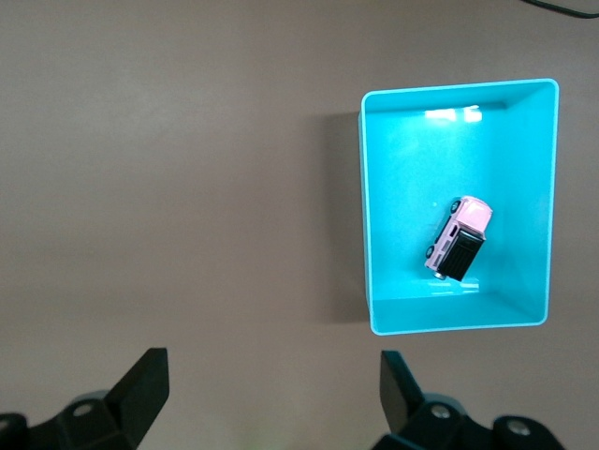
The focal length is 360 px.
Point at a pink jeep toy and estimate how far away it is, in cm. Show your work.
Pixel: (454, 250)
Edges: (438, 277), (480, 201)
Size in the image = sqrt((480 - 438)^2 + (277 - 201)^2) = 87 px
Physical size ≈ 12.8 cm
Distance from the camera = focal length * physical size / size in the image = 360 * 12.8 / 87 = 53.0 cm
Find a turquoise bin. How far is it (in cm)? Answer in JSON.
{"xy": [440, 144], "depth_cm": 54.6}
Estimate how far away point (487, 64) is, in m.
0.527
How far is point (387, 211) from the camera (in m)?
0.565
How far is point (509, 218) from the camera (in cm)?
51.9
